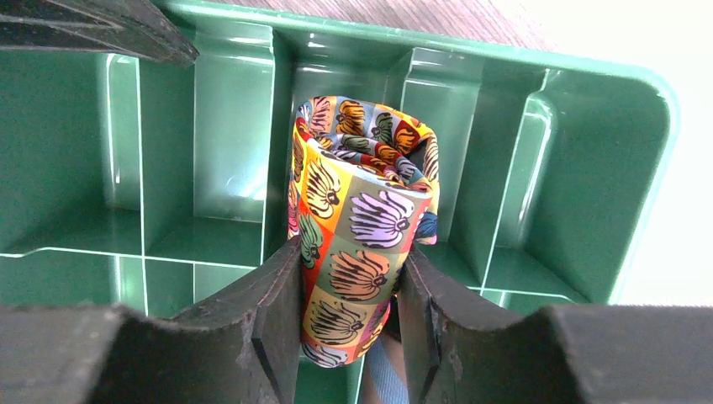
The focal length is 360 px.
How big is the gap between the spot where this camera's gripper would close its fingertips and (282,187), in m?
0.075

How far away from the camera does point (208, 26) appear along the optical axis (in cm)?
15.9

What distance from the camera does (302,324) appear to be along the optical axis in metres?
0.124

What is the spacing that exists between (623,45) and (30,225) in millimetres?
355

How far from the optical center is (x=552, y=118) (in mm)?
240

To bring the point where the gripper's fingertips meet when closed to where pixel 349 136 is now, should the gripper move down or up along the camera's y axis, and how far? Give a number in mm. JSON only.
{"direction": "up", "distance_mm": 46}

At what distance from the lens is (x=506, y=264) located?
0.787 ft

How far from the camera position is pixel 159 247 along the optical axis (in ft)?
0.631

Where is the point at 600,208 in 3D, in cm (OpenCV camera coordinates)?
(13.3, 0.3, 19.8)

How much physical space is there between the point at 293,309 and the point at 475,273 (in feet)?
0.466

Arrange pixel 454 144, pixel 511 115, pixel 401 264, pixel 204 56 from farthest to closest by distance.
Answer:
1. pixel 454 144
2. pixel 204 56
3. pixel 511 115
4. pixel 401 264

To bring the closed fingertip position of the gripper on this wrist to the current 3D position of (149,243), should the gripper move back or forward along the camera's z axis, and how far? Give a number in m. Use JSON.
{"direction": "forward", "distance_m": 0.036}

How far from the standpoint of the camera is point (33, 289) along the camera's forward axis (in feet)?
0.613

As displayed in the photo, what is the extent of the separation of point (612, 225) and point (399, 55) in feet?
0.464

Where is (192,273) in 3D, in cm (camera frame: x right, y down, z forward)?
(-11.8, 5.0, 25.8)

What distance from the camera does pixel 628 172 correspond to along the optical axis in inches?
7.15

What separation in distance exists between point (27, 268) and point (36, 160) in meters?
0.055

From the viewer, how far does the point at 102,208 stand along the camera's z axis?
232 millimetres

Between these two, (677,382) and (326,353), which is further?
(326,353)

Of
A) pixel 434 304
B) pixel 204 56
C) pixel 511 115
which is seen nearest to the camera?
pixel 434 304

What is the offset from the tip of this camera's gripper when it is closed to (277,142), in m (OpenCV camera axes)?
(-0.038, -0.047, 0.033)

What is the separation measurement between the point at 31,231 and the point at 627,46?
358 millimetres

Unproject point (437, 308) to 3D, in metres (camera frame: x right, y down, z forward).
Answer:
(0.016, 0.022, 0.076)

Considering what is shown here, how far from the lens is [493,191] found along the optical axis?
20.4 cm

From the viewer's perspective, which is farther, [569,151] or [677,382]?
[569,151]

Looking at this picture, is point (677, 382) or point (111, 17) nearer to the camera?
point (677, 382)

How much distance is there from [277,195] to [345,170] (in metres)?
0.106
